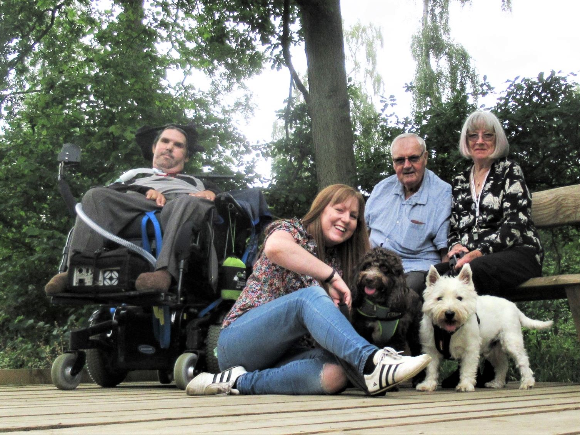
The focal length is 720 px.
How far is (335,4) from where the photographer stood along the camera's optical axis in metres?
7.80

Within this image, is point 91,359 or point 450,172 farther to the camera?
point 450,172

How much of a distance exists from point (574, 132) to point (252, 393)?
13.0 feet

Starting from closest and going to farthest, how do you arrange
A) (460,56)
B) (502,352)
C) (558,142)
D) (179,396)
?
(179,396) → (502,352) → (558,142) → (460,56)

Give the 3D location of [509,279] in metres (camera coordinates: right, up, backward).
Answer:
(1.28, -0.36, -4.16)

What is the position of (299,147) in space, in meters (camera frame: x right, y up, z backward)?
(0.12, 0.83, -8.52)

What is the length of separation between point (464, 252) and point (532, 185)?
2.33 m

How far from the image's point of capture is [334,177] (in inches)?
284

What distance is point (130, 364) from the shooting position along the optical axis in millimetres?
4698

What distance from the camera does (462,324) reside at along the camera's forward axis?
153 inches

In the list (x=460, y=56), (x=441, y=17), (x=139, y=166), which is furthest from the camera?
(x=460, y=56)

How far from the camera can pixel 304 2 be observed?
7.83 metres

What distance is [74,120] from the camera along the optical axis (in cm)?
830

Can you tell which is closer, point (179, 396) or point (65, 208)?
point (179, 396)

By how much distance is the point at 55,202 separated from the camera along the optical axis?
8.33 meters

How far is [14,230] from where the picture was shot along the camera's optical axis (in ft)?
28.3

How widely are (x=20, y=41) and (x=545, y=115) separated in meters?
9.35

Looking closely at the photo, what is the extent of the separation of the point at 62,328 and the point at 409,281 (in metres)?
4.70

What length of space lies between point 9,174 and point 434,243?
5.52m

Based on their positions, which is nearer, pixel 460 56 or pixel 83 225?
pixel 83 225

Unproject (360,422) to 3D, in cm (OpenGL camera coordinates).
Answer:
(21, -60, -209)

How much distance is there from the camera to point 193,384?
3.64 meters

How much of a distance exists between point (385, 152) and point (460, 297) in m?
3.96
